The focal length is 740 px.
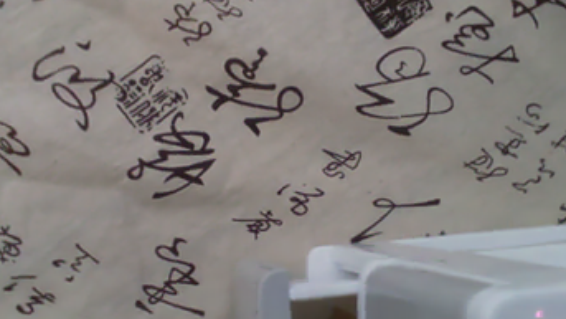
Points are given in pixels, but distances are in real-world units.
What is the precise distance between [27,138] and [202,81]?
8.6cm

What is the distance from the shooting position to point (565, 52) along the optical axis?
1.294 feet

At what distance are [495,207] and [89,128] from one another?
206mm

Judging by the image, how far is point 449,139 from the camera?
0.381 metres

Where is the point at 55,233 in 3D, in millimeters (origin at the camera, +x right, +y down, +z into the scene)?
(-107, 35, 346)

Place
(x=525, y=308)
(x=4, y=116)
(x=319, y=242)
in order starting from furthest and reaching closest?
(x=319, y=242) > (x=4, y=116) > (x=525, y=308)

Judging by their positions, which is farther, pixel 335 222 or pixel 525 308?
pixel 335 222

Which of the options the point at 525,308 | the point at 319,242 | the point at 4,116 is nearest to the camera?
the point at 525,308

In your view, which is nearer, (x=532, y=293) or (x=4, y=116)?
(x=532, y=293)

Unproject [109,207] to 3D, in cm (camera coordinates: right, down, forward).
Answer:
(-8.2, 2.3, 35.1)

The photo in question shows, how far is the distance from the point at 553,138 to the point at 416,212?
3.23 inches

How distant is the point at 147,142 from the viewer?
0.355 meters

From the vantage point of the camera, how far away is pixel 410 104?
1.240ft

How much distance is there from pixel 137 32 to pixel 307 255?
13.6 cm

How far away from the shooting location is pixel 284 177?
1.201ft

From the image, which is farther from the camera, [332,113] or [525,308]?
[332,113]

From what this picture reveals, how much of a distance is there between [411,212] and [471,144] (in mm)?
46

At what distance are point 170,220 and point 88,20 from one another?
0.334ft

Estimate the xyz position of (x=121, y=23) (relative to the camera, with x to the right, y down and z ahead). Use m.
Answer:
(-0.077, -0.064, 0.357)

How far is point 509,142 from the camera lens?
0.386m

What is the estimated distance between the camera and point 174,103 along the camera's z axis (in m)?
0.362

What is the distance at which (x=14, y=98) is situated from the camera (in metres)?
0.345

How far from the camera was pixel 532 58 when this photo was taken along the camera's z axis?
1.288ft
